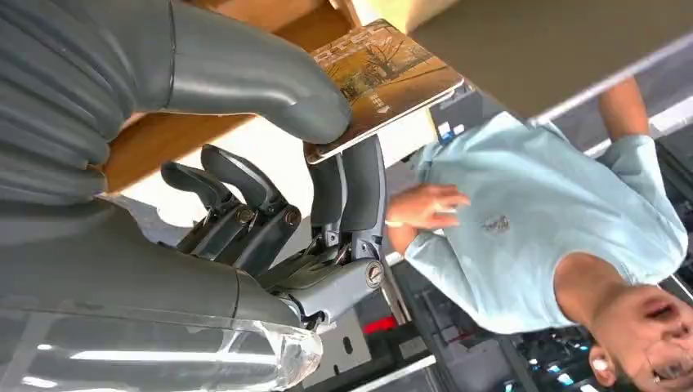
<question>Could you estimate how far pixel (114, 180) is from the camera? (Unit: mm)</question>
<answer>Roughly 236 millimetres.</answer>
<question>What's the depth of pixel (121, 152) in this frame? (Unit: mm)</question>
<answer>Roughly 245 millimetres.</answer>
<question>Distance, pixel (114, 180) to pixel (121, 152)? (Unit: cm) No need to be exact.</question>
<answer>Roughly 2 centimetres.</answer>
